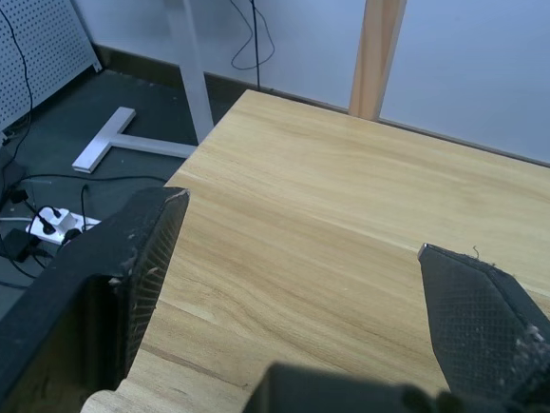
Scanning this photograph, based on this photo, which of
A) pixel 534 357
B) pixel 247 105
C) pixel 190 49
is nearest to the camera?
pixel 534 357

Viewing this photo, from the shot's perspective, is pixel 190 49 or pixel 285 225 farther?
pixel 190 49

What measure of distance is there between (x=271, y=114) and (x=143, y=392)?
0.234 meters

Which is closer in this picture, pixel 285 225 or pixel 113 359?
pixel 113 359

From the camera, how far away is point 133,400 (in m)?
0.192

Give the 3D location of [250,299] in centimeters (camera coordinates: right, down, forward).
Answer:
(-1.4, 5.3, 21.6)

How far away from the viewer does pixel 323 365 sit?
182 mm

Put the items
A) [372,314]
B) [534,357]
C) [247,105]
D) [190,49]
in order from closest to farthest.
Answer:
[534,357], [372,314], [247,105], [190,49]

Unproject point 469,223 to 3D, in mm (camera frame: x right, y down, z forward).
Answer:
(113, 10, 216)

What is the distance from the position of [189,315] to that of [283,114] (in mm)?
189

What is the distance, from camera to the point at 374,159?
26.8 cm

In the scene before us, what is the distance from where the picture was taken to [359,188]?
253 millimetres

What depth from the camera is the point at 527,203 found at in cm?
21.6

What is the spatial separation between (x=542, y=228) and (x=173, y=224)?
0.207 metres

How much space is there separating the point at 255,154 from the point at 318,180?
6.3 cm

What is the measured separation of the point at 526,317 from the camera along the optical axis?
6.6 cm

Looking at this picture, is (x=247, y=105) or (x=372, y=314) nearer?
(x=372, y=314)

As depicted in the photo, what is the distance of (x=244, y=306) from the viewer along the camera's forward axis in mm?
213

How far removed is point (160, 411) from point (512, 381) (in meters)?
0.171

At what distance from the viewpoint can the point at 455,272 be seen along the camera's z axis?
8.5 cm

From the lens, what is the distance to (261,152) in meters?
0.302

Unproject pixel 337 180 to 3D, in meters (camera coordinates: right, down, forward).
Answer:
(0.043, -0.018, 0.263)

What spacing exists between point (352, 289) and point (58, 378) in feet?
0.540
